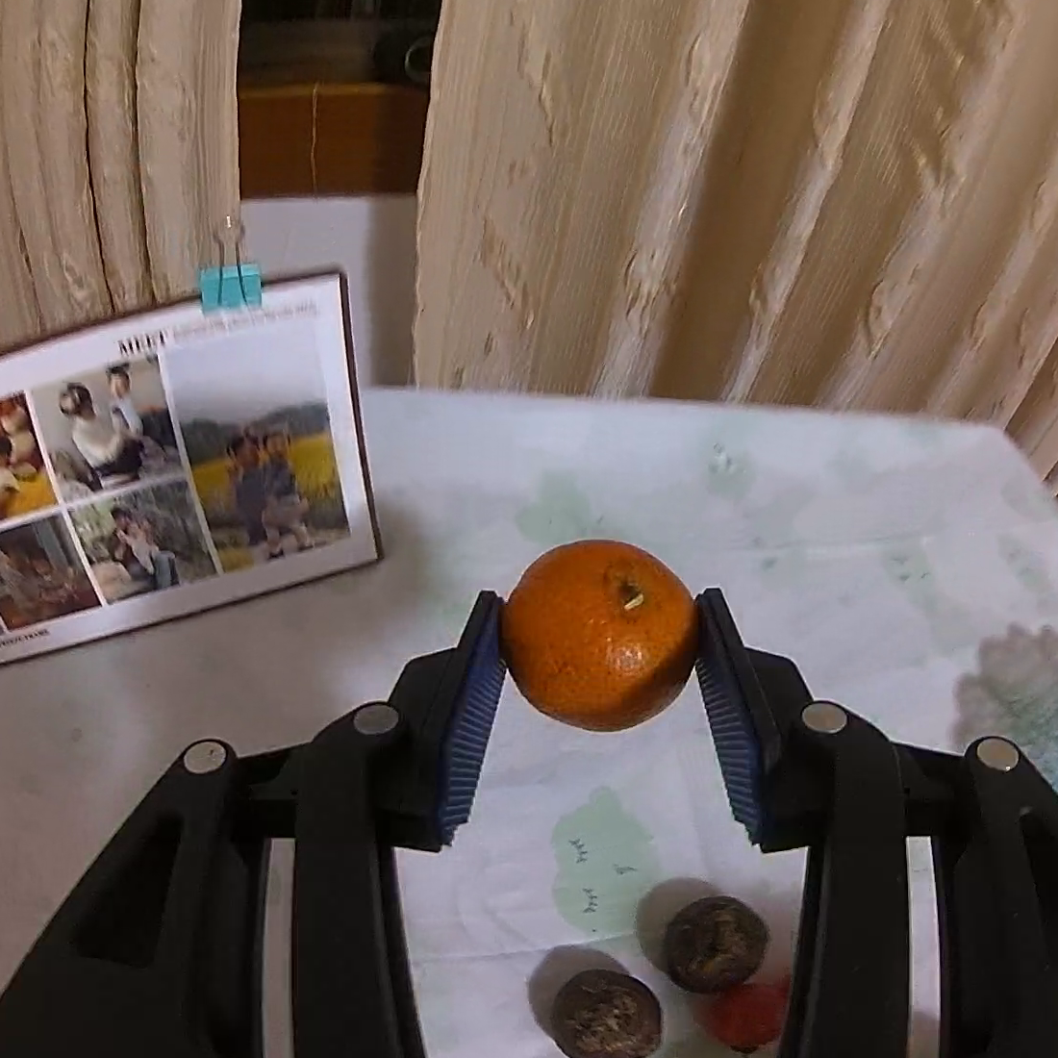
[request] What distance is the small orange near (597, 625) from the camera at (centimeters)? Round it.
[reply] 10
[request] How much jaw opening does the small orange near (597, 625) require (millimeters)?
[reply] 36
